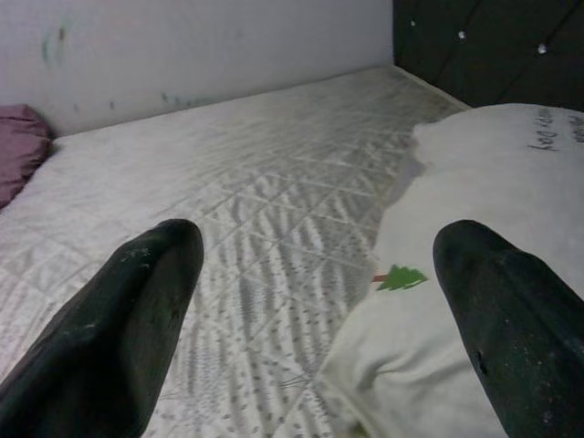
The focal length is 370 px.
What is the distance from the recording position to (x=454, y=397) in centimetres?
29.6

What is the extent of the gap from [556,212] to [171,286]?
0.387 meters

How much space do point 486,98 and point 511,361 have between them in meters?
0.946

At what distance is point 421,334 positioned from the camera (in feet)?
1.042

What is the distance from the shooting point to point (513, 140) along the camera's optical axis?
1.524ft

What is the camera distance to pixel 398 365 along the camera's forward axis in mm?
320

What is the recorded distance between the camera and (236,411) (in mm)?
410

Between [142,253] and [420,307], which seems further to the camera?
[420,307]

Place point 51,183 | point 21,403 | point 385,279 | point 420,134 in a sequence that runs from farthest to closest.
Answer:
1. point 51,183
2. point 420,134
3. point 385,279
4. point 21,403

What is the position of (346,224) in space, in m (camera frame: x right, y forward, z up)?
(0.088, 0.647, -0.011)

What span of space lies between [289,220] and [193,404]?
1.142 ft

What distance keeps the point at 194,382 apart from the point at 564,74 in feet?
2.533

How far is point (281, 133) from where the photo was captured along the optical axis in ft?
3.263

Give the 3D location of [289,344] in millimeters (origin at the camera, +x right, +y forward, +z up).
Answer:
(-8, 468, -159)

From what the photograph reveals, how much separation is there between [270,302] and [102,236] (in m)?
0.410

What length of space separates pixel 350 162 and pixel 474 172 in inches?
15.59

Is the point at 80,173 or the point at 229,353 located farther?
the point at 80,173

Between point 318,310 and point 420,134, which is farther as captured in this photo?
point 420,134

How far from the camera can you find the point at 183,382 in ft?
1.471

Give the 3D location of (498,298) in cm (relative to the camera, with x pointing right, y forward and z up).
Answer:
(4.0, 7.2, -1.6)

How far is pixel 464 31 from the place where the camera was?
0.885 metres

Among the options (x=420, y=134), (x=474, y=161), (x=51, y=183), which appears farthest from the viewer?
(x=51, y=183)

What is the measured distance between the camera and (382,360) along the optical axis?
0.328 meters
